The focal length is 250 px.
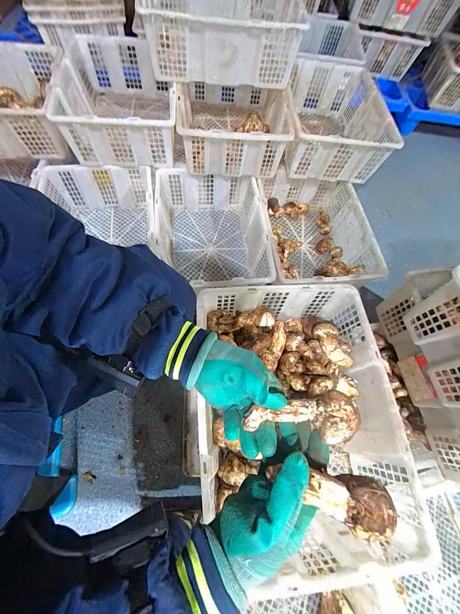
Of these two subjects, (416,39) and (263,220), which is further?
(416,39)

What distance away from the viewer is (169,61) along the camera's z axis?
725 millimetres

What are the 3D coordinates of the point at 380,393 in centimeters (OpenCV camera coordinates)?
(28.6, 16.3, 48.0)

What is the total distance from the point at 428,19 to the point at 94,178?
154.9 cm

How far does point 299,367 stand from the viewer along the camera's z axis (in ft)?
1.747

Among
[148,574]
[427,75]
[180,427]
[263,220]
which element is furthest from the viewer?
[427,75]

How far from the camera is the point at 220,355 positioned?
0.283 metres

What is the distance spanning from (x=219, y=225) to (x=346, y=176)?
48.0 centimetres

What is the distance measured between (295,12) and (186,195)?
2.148ft

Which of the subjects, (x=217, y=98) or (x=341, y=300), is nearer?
(x=341, y=300)

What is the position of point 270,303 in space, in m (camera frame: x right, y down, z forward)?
(0.095, -0.008, 0.587)

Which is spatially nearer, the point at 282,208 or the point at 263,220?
the point at 263,220

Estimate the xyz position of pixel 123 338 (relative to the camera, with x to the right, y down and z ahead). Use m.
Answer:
(-0.121, 0.036, 0.287)

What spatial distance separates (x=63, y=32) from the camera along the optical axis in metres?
0.893

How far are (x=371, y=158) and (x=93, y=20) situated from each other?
1.086m

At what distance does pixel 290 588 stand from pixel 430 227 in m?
1.247

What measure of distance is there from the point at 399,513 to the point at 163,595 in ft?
1.412

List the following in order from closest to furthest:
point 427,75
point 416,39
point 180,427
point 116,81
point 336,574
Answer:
point 336,574 < point 180,427 < point 116,81 < point 416,39 < point 427,75

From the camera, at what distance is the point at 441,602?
587 mm

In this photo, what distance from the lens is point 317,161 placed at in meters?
0.823

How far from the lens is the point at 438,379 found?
0.463 metres

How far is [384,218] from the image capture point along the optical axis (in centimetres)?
107.4

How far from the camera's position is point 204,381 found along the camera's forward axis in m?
0.284
